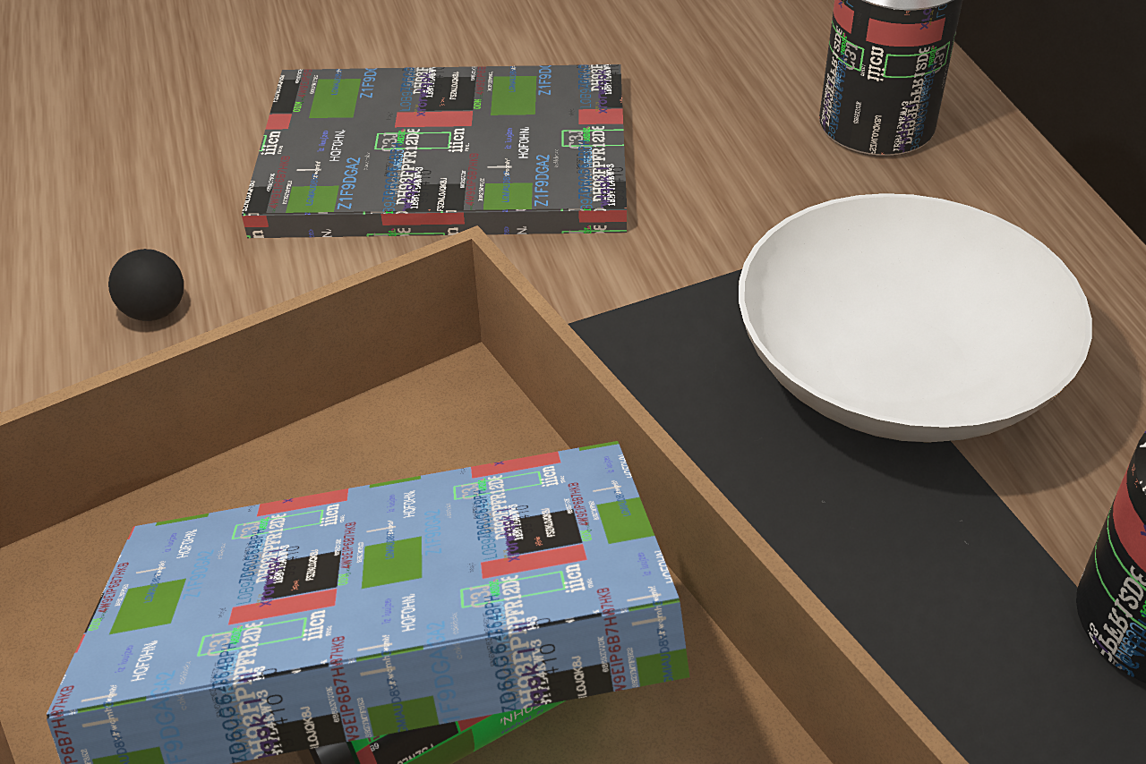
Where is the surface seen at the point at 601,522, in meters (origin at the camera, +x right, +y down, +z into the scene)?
(0.010, 0.052, 0.488)

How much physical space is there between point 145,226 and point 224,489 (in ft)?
0.75

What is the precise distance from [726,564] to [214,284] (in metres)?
0.37

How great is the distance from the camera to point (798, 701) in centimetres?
54.9

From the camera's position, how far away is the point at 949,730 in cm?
55.7

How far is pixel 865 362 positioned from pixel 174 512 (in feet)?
1.18

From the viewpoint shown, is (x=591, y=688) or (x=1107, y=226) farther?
(x=1107, y=226)

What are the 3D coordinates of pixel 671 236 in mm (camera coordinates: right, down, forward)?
(58, -86, 788)

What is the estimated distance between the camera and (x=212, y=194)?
825mm

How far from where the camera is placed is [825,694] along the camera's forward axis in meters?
0.52

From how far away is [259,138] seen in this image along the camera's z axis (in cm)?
86.6

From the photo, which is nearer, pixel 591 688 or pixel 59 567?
pixel 591 688

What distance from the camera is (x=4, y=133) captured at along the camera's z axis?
2.873ft

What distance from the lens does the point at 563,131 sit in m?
0.83

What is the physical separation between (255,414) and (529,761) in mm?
231

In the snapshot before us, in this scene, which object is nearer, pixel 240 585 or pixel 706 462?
pixel 240 585

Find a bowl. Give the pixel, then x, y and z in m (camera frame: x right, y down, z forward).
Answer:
(913, 316), at (0.186, -0.036, 0.728)

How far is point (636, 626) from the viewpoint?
42.9 centimetres
